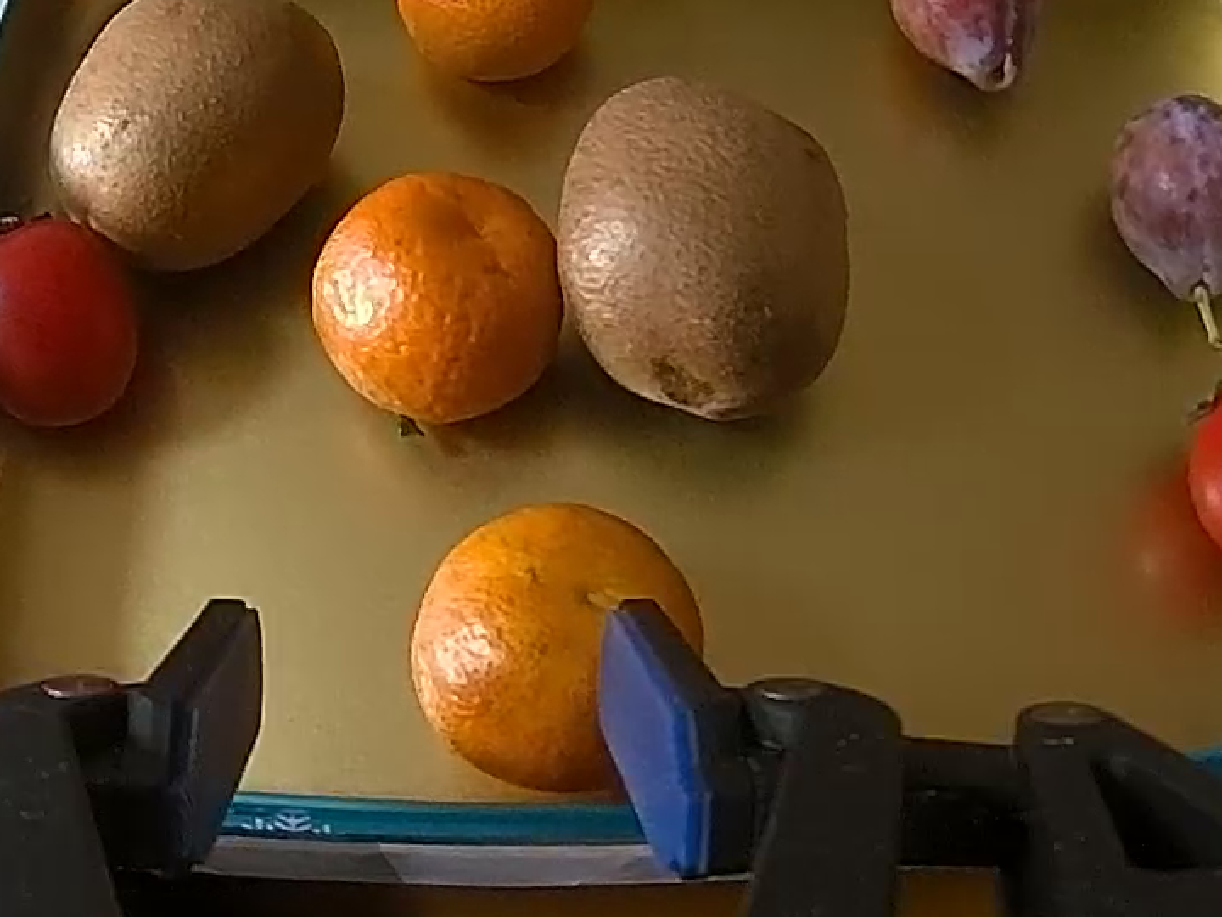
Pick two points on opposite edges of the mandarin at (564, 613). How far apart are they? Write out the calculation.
Physical size ≈ 4.3 cm
Endpoints: (468, 766), (624, 519)
Apparent size = sqrt((624 - 468)^2 + (766 - 519)^2) = 292 px
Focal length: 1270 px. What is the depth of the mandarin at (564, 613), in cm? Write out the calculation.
Depth = focal length * physical size / apparent size = 1270 * 4.3 / 292 = 18.7 cm
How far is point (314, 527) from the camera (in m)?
0.220
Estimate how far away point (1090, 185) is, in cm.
24.8
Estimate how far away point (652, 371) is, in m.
0.202
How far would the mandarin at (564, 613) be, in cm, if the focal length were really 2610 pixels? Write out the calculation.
Depth = focal length * physical size / apparent size = 2610 * 4.3 / 292 = 38.4 cm
